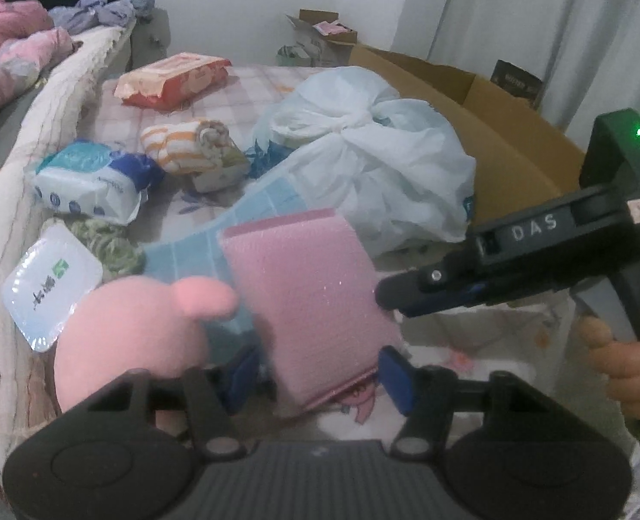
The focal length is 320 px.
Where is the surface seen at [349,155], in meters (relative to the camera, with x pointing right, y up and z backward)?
(0.022, 0.078, -0.231)

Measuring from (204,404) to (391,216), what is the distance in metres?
0.188

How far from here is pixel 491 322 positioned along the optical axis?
10.05 inches

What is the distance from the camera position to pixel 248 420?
0.172 metres

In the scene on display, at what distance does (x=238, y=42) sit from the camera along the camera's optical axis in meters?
1.587

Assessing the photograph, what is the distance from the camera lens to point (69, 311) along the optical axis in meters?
0.129

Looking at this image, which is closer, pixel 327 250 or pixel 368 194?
pixel 327 250

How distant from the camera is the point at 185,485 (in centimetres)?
4.4

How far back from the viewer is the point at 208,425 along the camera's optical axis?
0.066m

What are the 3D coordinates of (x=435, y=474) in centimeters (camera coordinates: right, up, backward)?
(2.2, -4.0, -4.8)

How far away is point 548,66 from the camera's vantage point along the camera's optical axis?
98.6 cm

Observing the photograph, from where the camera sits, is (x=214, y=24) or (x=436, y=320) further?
(x=214, y=24)

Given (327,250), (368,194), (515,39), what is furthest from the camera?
(515,39)

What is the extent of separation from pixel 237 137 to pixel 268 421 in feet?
1.071

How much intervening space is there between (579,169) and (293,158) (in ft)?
1.436

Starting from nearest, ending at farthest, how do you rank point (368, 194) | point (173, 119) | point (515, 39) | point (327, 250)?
point (327, 250), point (368, 194), point (173, 119), point (515, 39)

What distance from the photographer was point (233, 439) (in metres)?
0.061

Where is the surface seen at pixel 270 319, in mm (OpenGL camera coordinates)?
(-26, -30, -162)

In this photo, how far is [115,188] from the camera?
216 millimetres

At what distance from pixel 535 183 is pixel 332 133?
17.2cm

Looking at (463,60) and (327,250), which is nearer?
(327,250)

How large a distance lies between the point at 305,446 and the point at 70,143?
0.379 metres

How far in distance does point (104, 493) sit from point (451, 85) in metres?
0.647
